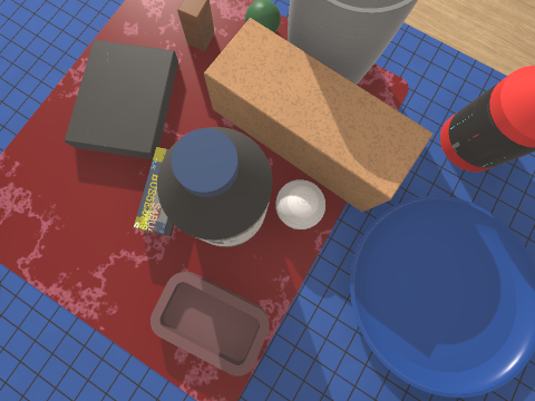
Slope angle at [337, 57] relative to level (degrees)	88
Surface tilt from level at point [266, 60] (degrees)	0
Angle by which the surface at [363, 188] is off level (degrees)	89
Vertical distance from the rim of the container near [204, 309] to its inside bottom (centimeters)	1.2
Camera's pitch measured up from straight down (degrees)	9
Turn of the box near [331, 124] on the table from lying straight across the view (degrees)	35
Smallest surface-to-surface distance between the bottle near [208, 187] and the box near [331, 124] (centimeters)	3.1
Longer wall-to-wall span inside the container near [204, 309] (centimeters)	7.1
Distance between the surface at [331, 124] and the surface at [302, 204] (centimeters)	6.3
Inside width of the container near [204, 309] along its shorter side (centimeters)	3.6
